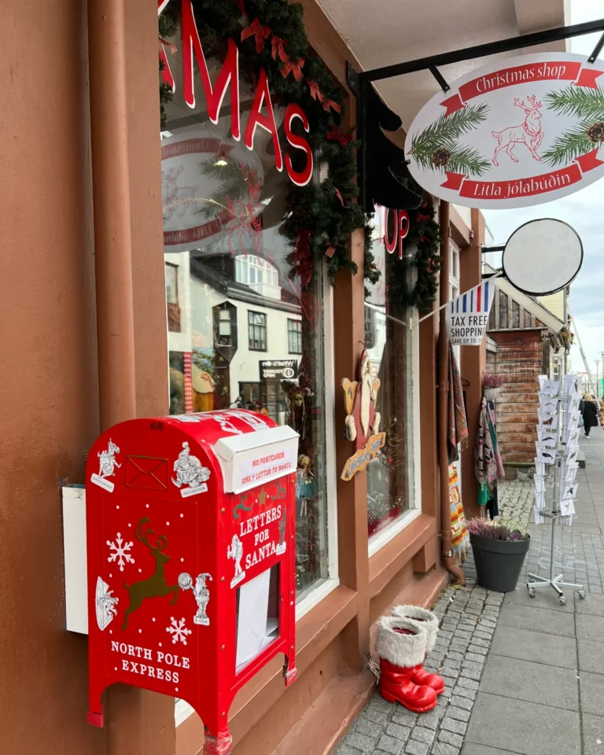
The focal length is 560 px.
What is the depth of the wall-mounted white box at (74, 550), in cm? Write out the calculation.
Edge pixels: (73, 485), (76, 633)
Real size ≈ 38.6 cm
Size in the image = √((76 − 73)² + (633 − 485)²) = 148 px
Distance = focal length × real size / size in the image = 560 × 38.6 / 148 = 146.1 cm
